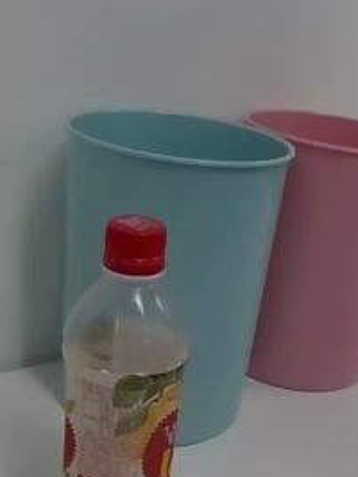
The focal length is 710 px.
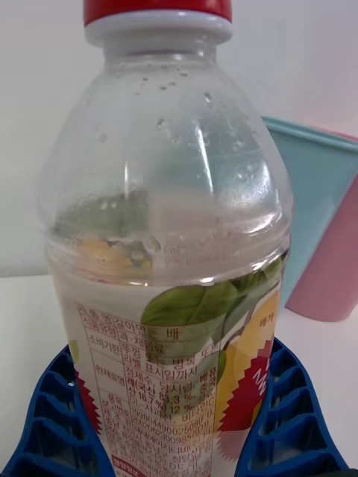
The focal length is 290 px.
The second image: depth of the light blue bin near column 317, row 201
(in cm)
22.8 centimetres
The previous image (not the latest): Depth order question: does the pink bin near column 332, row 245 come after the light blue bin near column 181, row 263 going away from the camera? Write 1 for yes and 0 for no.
1
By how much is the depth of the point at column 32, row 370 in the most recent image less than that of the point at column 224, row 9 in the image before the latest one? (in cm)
36.8 centimetres
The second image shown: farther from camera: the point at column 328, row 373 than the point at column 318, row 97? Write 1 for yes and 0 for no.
0
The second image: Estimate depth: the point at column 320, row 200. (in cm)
22.9 centimetres
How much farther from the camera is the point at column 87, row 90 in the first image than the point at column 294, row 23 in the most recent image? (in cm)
24.8 centimetres
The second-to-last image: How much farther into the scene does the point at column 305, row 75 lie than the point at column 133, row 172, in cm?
23.0 centimetres
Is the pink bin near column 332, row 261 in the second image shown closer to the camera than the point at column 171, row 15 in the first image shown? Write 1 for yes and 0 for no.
1
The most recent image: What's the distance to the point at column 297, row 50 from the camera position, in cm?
33.4 centimetres
